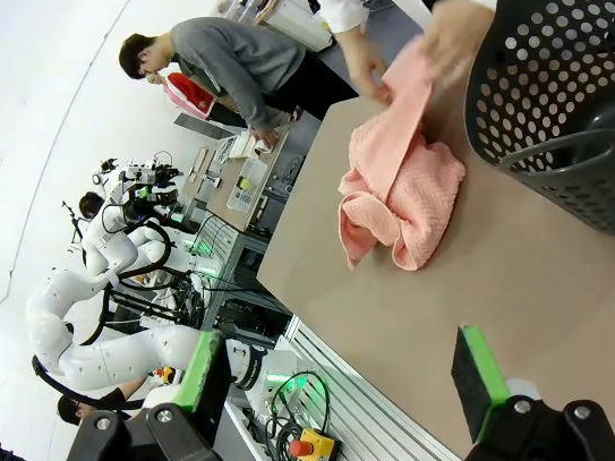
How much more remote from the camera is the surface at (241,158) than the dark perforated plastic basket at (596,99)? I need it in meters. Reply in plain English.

2.02 metres behind.

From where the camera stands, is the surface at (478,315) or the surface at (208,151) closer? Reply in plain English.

The surface at (478,315) sits closer.

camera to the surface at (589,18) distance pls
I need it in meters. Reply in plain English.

Around 0.33 metres.

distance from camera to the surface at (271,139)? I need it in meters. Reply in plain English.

Looks like 2.07 metres.

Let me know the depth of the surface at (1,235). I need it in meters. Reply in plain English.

Its depth is about 3.36 metres.

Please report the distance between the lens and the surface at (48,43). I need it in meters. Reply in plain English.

Its depth is about 3.13 metres.

